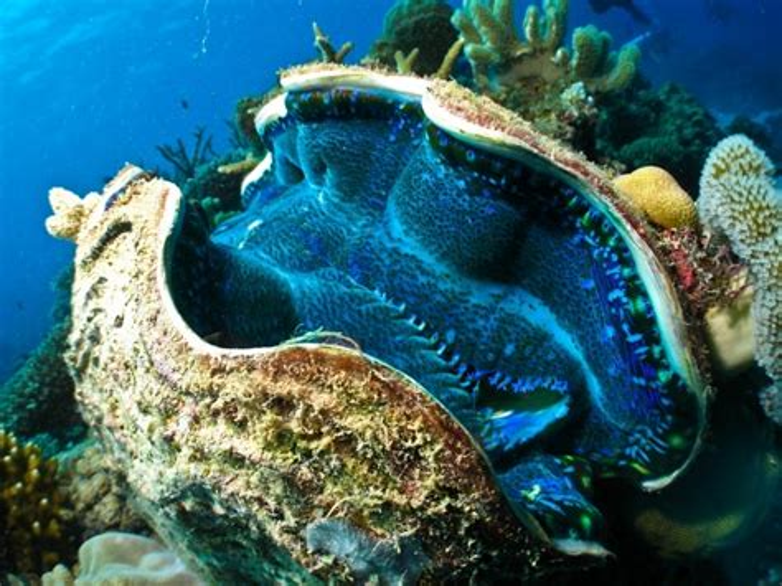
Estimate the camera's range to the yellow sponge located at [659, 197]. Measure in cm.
Estimated at 105.8 cm.
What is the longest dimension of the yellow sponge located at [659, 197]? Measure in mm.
My estimate is 100 mm.
